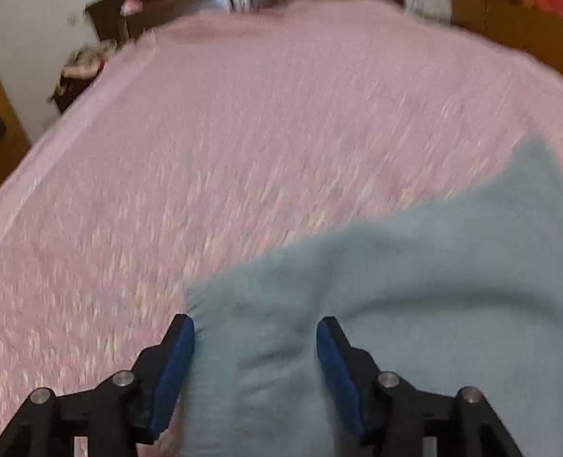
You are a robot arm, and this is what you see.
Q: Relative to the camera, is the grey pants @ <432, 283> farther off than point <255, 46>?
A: no
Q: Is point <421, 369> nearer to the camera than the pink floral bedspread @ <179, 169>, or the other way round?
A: point <421, 369>
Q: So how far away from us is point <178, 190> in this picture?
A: roughly 241 millimetres
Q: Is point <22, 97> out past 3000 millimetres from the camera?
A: no
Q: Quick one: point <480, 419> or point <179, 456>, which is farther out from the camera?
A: point <179, 456>
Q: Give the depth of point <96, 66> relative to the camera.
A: roughly 1121 millimetres
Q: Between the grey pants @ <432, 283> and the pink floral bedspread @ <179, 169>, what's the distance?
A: roughly 233 millimetres
